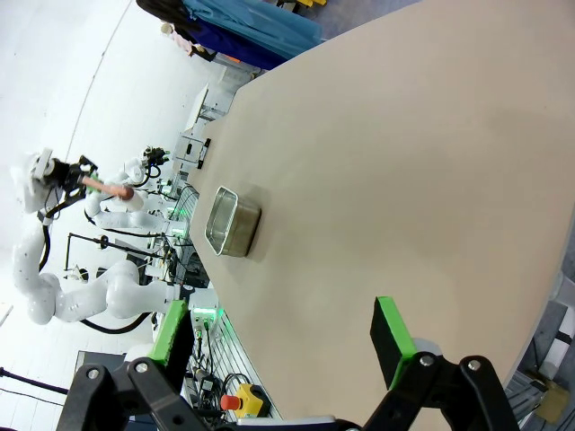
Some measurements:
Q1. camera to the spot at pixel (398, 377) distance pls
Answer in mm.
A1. Roughly 96 millimetres.

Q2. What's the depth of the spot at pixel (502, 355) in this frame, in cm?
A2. Roughly 18.4 centimetres.

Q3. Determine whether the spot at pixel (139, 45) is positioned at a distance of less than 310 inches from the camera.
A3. Yes.

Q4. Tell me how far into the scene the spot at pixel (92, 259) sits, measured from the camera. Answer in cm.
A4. Roughly 429.9 centimetres.

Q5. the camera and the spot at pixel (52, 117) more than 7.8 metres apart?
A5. No.

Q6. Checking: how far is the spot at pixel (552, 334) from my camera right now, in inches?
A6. Roughly 27.5 inches.

